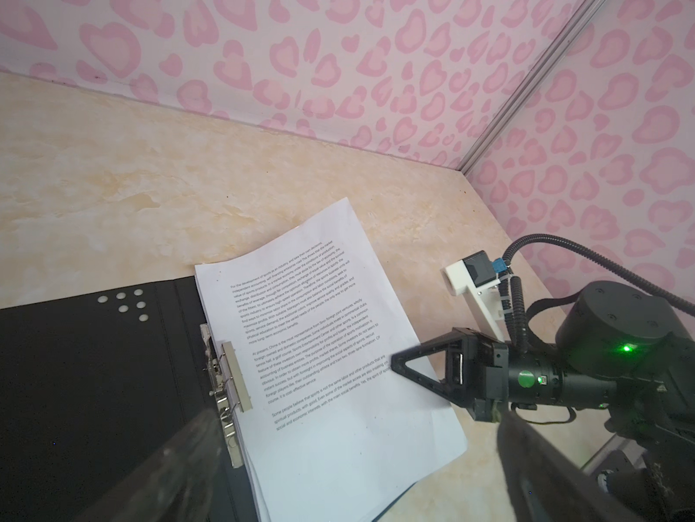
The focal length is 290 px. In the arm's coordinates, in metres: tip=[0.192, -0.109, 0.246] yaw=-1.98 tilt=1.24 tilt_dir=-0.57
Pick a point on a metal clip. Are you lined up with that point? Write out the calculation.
Metal clip: pixel (228, 388)
Going straight down, the gripper lands at: (235, 504)
Error right in the image ~ -0.030 m
Error up in the image ~ 0.084 m
Image right, in the arm's axes = (cos(yaw), sin(yaw)) = (cos(-1.98), sin(-1.98)) = (-0.398, -0.917)
Image up, in the arm's axes = (-sin(yaw), cos(yaw)) = (0.917, -0.398)
Move = error right * image right + error up * image up = -0.030 * (-0.398, -0.917) + 0.084 * (0.917, -0.398) = (0.089, -0.006) m
Goal = tip + move = (0.192, -0.109) + (0.089, -0.006) = (0.281, -0.115) m
Distance to move = sqrt(0.089**2 + (-0.006)**2) = 0.089 m
Lined up (within 0.02 m)? 0.089 >= 0.02, so no
